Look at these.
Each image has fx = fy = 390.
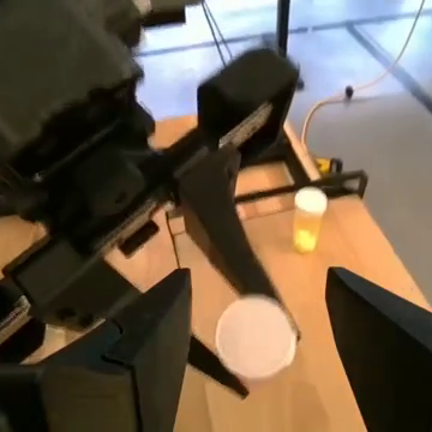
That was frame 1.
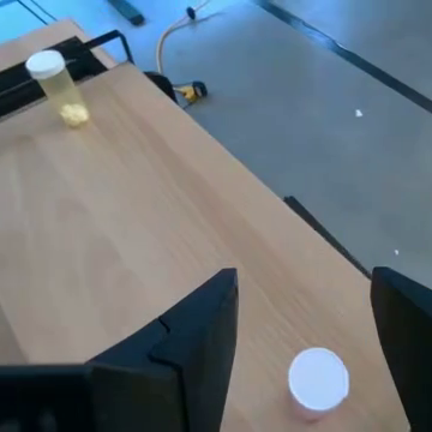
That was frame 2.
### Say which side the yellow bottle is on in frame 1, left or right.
right

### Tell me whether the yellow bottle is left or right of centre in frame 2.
left

